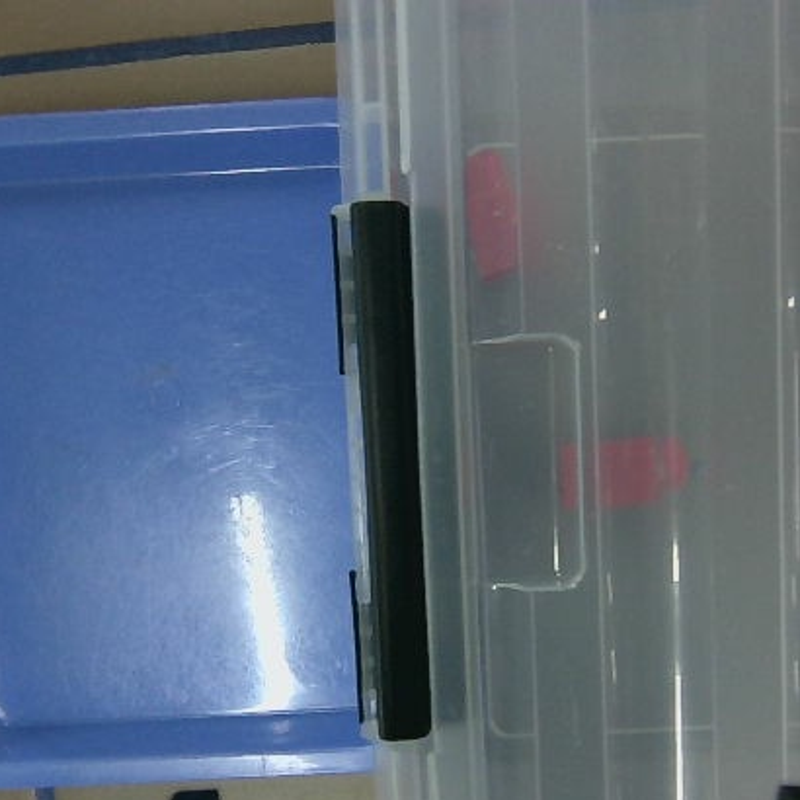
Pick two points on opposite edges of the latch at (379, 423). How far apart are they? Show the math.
True size ≈ 17.7 cm
Opposite edges: (370, 201), (393, 741)
Apparent size = sqrt((393 - 370)^2 + (741 - 201)^2) = 540 px
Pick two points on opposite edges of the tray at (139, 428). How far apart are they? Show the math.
True size ≈ 33.4 cm
Opposite edges: (96, 114), (134, 782)
Apparent size = sqrt((134 - 96)^2 + (782 - 114)^2) = 669 px
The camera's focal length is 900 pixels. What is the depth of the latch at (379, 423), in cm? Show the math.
Distance from the camera = focal length * true size / apparent size = 900 * 17.7 / 540 = 29.5 cm
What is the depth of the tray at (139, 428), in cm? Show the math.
Distance from the camera = focal length * true size / apparent size = 900 * 33.4 / 669 = 44.9 cm
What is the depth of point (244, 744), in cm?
46.8
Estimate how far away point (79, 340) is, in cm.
46.5
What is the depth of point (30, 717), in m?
0.482
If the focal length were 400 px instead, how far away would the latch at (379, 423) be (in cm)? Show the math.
Distance from the camera = focal length * true size / apparent size = 400 * 17.7 / 540 = 13.1 cm
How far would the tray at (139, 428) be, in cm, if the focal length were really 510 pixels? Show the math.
Distance from the camera = focal length * true size / apparent size = 510 * 33.4 / 669 = 25.5 cm
